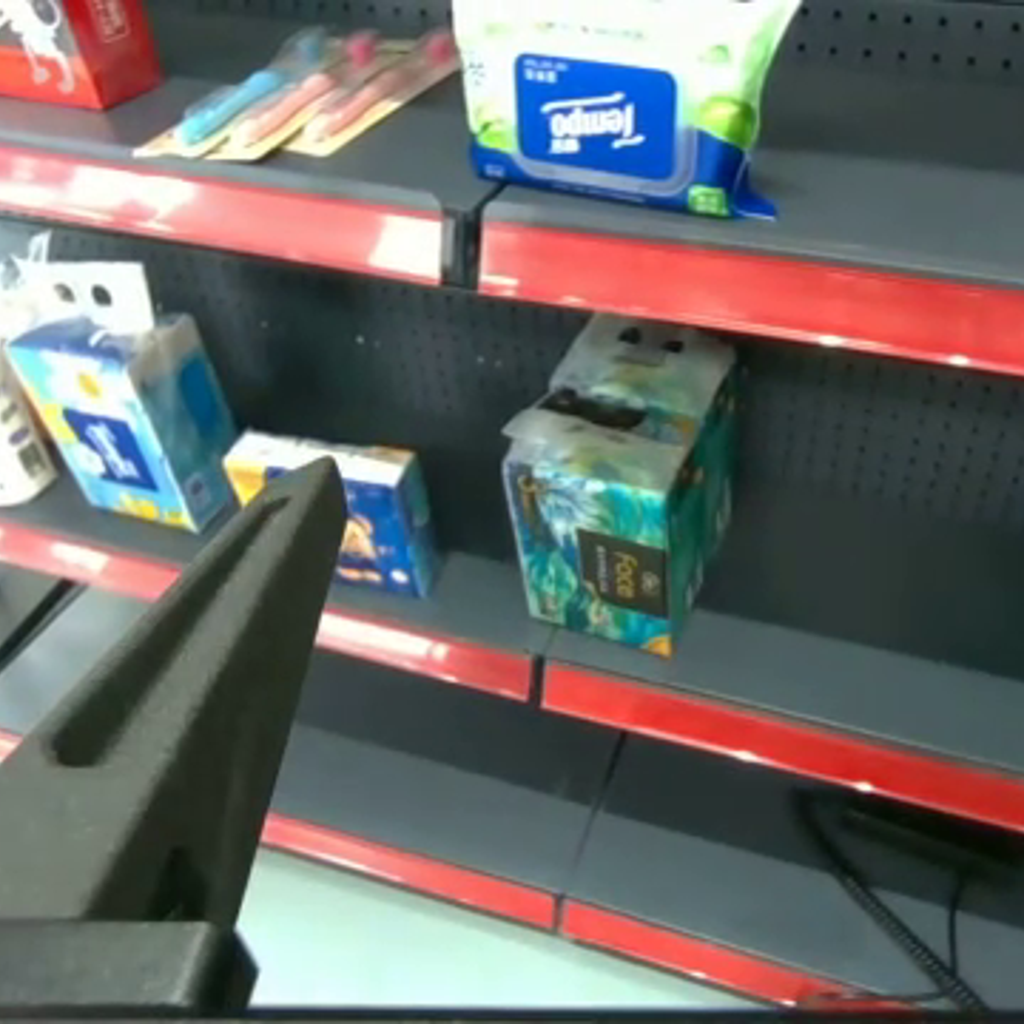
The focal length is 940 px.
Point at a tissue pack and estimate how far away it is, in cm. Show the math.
Pixel: (120, 388)
Edges: (96, 326), (174, 524)
Apparent size = √((174 - 96)² + (524 - 326)²) = 213 px
True size ≈ 17.7 cm
Distance = focal length × true size / apparent size = 940 × 17.7 / 213 = 78.1 cm
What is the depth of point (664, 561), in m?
0.682
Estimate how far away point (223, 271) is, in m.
0.947
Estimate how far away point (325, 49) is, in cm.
66.3
